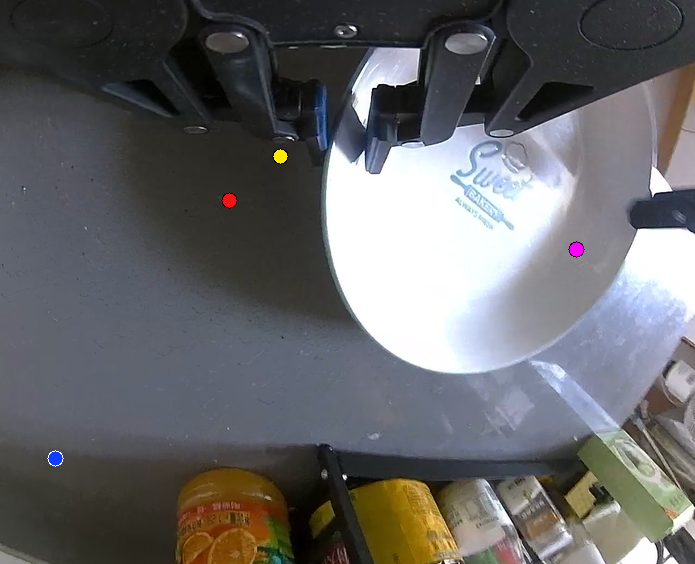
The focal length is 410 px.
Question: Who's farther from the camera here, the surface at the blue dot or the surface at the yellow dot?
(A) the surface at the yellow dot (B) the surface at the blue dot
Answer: B

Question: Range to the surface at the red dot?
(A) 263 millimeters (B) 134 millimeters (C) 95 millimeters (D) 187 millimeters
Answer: D

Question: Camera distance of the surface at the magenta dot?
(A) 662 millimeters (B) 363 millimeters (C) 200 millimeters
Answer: C

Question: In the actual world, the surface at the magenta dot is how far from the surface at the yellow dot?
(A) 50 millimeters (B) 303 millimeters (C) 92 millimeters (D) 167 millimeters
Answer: D

